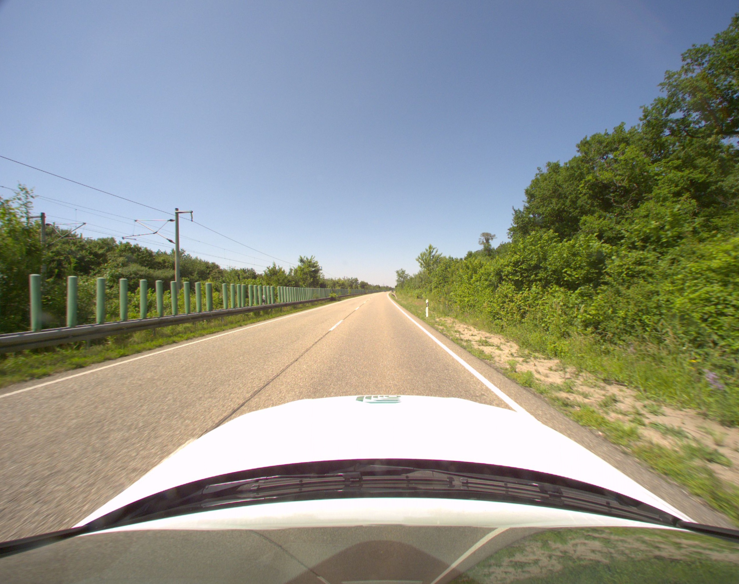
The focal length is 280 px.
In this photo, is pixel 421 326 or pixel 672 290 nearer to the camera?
pixel 672 290

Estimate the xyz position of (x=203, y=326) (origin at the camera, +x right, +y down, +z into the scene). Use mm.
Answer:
(-6893, 1457, 11138)

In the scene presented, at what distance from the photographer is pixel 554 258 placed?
902 centimetres

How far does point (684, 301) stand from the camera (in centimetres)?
501

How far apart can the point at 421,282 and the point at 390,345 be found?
3349 cm

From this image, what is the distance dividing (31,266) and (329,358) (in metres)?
9.04

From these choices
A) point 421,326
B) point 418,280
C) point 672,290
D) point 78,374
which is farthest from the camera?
point 418,280

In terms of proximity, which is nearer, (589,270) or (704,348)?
(704,348)

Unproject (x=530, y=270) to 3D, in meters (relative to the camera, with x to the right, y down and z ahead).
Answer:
(6.12, -0.76, 10.89)

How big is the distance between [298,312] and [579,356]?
57.4 feet

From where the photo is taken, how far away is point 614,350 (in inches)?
219

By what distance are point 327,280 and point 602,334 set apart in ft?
161

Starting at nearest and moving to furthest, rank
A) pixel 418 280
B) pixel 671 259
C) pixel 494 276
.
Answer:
1. pixel 671 259
2. pixel 494 276
3. pixel 418 280

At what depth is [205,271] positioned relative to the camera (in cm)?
6250

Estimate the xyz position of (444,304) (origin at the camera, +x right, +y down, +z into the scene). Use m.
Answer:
(5.13, 1.04, 20.45)

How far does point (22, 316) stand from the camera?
7.74 metres

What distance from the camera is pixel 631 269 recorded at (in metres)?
6.25

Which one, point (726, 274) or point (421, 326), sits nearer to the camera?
point (726, 274)

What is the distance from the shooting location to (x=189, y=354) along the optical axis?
665 cm

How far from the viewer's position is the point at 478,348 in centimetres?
718

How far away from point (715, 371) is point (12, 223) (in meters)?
16.1

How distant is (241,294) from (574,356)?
14.6 metres

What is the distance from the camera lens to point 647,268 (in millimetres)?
5969
